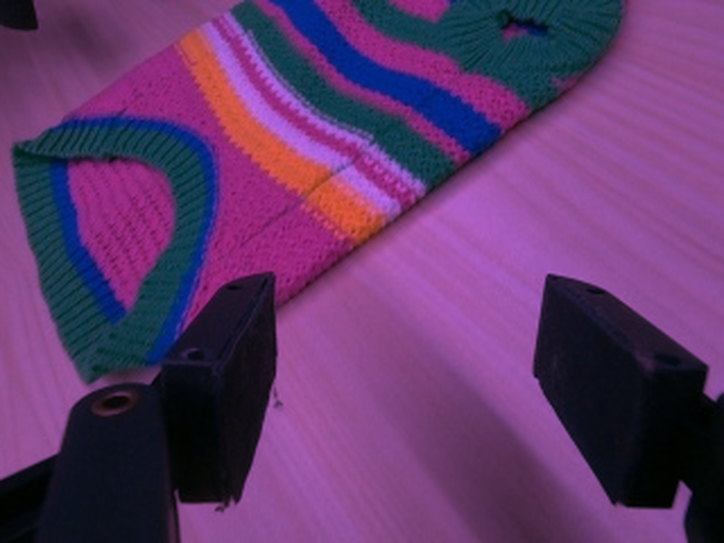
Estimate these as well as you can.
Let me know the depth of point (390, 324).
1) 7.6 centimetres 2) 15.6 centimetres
2

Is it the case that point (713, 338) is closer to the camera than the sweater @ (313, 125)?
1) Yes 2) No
1

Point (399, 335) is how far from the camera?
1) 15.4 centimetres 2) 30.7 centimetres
1

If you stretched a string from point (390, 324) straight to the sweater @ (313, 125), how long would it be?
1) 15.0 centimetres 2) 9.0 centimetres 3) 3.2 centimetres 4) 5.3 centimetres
2

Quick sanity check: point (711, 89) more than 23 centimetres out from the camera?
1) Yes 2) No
2

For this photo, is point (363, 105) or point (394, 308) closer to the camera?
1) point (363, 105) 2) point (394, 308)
2

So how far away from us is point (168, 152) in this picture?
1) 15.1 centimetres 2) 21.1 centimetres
2

